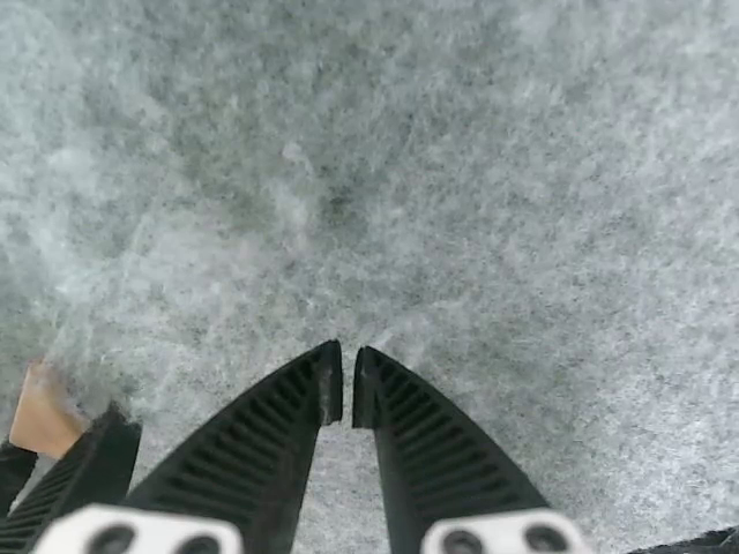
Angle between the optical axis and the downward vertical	25°
